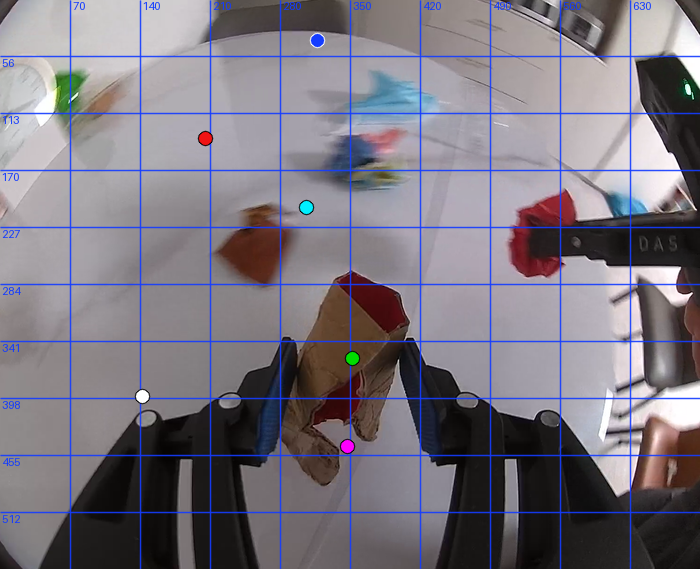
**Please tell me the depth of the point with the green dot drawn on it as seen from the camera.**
Depth: 9.2 cm.

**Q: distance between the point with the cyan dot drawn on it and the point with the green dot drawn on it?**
It comes to 19.1 cm.

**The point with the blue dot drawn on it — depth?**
The depth is 50.9 cm.

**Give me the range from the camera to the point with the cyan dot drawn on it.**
It's roughly 25.4 cm from the lens.

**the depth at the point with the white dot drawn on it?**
Close to 16.7 cm.

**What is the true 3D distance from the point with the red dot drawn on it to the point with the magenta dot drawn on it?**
Close to 37.1 cm.

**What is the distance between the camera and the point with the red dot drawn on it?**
It's 30.0 cm away.

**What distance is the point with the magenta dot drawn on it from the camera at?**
It's about 16.9 cm away.

